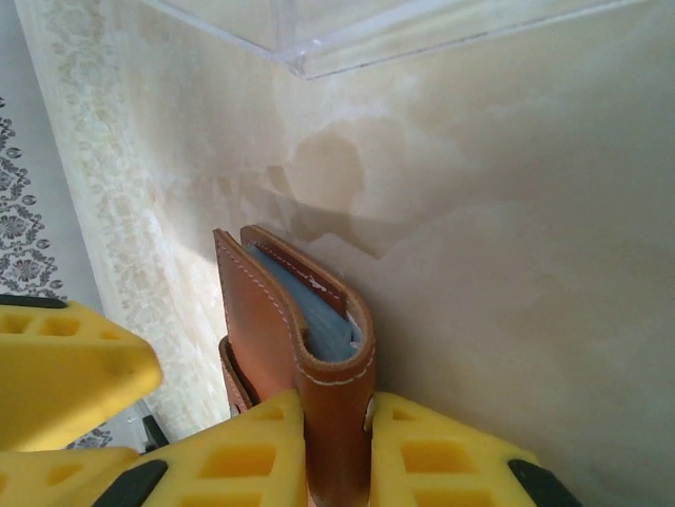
Q1. depth check: pixel (332, 206) beyond pixel (300, 390)?
A1. yes

Q2. Distance of pixel (24, 90) from the lens?
A2. About 45.6 cm.

Q3. Which is closer: pixel (177, 454), pixel (69, 180)?
A3. Pixel (177, 454) is in front.

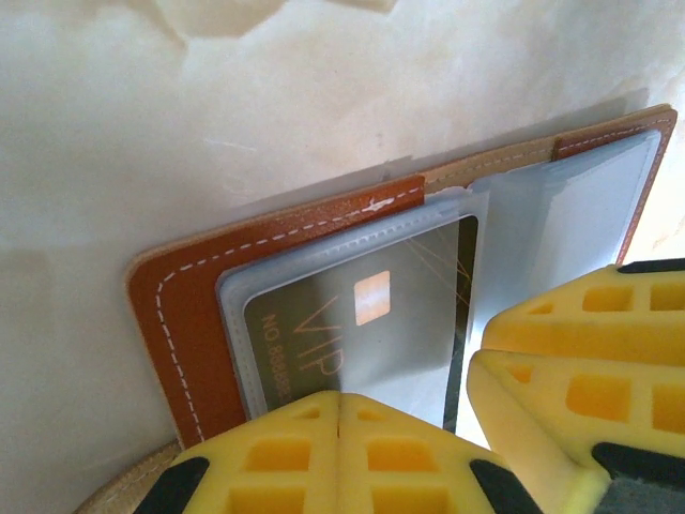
Q4. depth check: the card holder at pixel (183, 311) beyond pixel (497, 270)?
A4. no

Q5. Distance of the dark card at pixel (353, 322) from the lens?
A5. About 8.7 cm.

Q6. Which is closer: pixel (486, 107), pixel (610, 443)?
A6. Pixel (610, 443) is in front.

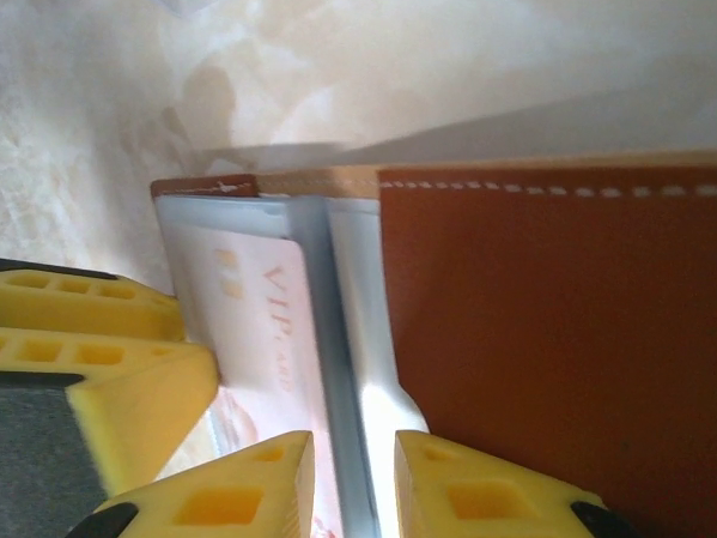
Q7. depth check: pixel (16, 272) beyond the whitish card at pixel (251, 318)?
A7. yes

Q8. Distance of pixel (322, 320) from the lens?
A8. About 9.4 cm.

Q9. Which is closer: pixel (595, 303), pixel (357, 241)?
A9. Pixel (595, 303) is in front.

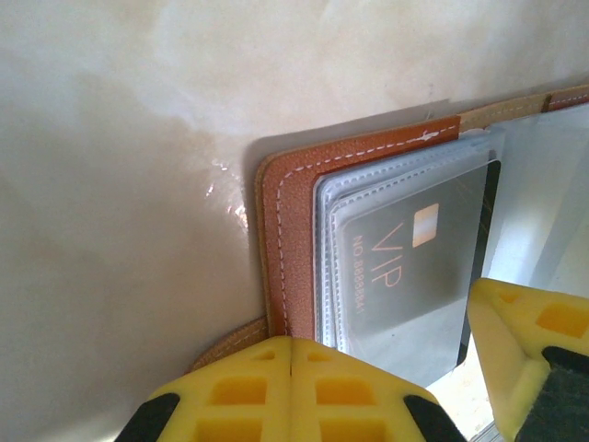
Q10. depth check: pixel (248, 248) beyond the grey credit card marked VIP at pixel (414, 277)?
A10. no

Q11. Distance of pixel (227, 157) from the lens?
A11. About 6.8 cm.

Q12. Which is closer: pixel (515, 127), pixel (213, 234)?
A12. Pixel (213, 234) is in front.

